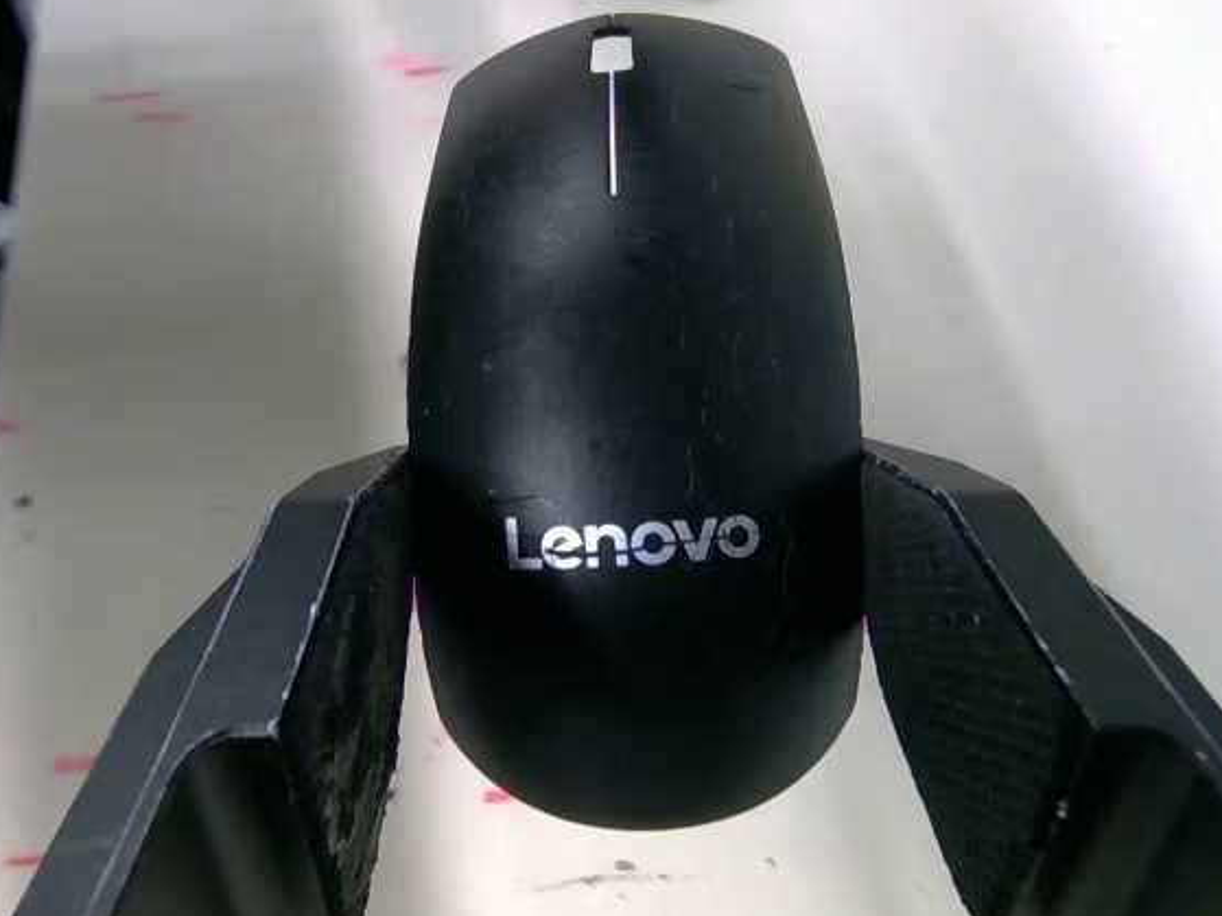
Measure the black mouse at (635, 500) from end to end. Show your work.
True size: about 9.5 cm
Opposite edges: (635, 16), (635, 827)
Size in the image = 827 - 16 = 811 px
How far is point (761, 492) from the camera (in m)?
0.085
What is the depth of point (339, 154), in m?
0.283
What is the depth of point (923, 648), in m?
0.075
